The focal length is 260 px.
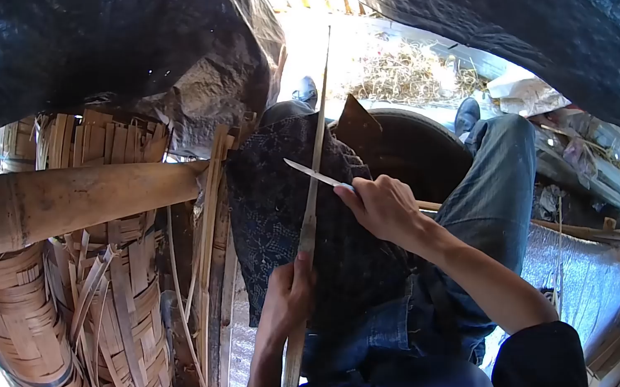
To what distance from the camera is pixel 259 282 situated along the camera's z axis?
0.381 m

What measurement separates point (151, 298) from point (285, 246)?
15.28 inches

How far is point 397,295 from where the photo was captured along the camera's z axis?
33.3 cm

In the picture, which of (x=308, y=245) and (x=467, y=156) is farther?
(x=467, y=156)

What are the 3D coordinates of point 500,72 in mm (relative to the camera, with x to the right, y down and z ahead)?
(859, -526, 806)

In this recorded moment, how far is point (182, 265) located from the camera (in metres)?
0.596

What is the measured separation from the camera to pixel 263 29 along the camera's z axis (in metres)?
0.539

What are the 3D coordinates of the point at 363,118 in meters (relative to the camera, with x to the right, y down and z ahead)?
(0.129, -0.179, 0.585)

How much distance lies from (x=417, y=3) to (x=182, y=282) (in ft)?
2.875

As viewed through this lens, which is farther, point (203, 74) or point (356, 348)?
point (203, 74)

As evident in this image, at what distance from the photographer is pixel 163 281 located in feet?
2.006

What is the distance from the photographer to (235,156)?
1.365ft

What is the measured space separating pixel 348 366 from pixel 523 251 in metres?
0.330

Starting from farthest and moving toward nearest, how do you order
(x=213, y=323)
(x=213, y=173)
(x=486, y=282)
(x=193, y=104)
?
(x=193, y=104) > (x=213, y=323) > (x=213, y=173) > (x=486, y=282)

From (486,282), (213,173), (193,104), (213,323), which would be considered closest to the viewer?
(486,282)

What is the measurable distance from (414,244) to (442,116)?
2.612 ft

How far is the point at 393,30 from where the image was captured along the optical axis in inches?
34.77

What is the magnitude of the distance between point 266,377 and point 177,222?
1.500 feet

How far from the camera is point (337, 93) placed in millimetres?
947

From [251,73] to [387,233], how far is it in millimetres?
449

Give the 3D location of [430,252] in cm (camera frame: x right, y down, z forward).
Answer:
(15.3, 7.7, 29.5)

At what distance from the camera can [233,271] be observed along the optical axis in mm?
525

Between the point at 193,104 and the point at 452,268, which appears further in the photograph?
the point at 193,104
